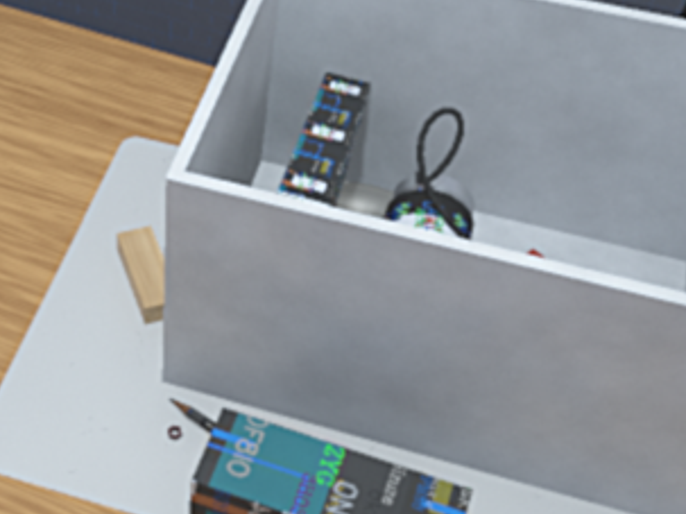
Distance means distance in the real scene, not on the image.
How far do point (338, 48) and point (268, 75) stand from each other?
6.2 centimetres

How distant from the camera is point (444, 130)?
96.3 centimetres

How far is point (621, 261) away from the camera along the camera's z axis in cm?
100.4

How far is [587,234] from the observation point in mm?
1013

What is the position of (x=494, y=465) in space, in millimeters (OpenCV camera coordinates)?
(106, 149, 844)

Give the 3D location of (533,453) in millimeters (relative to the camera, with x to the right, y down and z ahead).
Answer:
(129, 136, 824)

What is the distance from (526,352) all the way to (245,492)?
195 millimetres

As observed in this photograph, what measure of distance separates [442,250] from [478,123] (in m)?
0.278

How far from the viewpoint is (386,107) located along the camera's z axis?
3.142ft

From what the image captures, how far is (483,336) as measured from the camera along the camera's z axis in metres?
0.745

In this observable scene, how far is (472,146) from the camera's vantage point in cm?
96.9

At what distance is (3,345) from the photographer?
2.848 ft

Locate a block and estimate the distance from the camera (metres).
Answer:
(143,270), 0.908 metres

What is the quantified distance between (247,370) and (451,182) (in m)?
0.194

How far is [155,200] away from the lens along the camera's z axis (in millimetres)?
988
